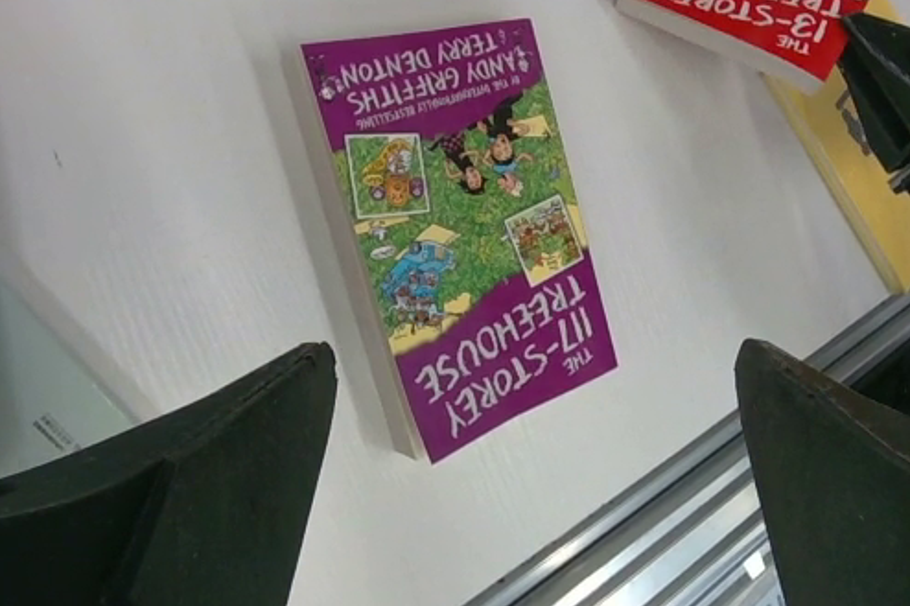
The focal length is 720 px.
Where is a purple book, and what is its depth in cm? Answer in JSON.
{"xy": [448, 166], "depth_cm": 35.0}
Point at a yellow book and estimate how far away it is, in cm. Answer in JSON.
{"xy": [898, 229], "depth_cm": 56.2}
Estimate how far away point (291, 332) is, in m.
0.33
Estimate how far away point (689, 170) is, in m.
0.47
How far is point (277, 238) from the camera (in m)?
0.33
